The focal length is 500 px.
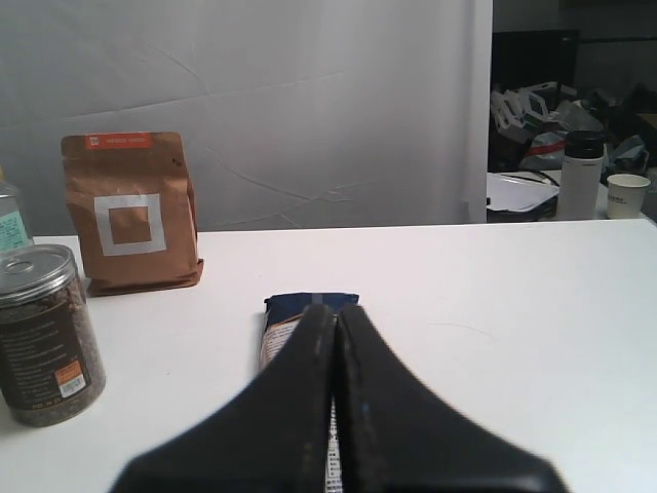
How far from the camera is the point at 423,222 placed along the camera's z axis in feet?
3.092

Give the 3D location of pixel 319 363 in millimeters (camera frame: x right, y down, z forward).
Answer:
(-1, 24, 88)

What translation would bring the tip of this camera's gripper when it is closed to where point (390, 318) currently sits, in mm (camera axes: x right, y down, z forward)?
(60, 58, 380)

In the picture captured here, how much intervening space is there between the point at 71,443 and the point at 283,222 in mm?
598

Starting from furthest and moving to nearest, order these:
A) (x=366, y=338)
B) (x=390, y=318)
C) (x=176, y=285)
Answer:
(x=176, y=285) → (x=390, y=318) → (x=366, y=338)

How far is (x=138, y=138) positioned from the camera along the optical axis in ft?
1.789

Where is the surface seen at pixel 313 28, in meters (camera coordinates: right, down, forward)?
(-0.023, -0.317, 0.813)

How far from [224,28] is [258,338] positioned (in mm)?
551

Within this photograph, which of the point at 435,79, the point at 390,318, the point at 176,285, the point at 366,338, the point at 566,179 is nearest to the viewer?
the point at 366,338

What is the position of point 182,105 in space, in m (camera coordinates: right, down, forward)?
(-0.248, -0.206, 0.866)

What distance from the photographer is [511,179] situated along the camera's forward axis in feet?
4.145

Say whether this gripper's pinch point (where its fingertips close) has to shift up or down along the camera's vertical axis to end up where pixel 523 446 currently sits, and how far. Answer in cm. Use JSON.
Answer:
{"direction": "down", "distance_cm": 11.8}

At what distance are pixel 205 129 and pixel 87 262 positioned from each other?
0.383 meters

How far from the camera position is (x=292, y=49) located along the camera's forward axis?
32.53 inches

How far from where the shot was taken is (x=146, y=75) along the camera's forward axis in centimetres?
85.1

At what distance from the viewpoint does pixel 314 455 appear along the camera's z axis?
0.057m

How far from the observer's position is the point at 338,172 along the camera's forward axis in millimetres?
904

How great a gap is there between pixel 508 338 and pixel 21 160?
862mm

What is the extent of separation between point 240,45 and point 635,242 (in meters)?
0.638

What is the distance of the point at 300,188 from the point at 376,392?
845 millimetres

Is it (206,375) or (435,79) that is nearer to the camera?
(206,375)

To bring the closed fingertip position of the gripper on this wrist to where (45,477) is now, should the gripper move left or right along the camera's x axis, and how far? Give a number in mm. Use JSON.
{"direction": "left", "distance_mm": 194}

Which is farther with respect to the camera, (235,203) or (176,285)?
(235,203)

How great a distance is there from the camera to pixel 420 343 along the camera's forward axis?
462 mm

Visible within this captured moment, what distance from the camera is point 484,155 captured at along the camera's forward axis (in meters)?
0.898

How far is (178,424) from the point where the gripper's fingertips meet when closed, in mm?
314

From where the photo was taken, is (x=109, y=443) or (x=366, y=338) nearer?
(x=366, y=338)
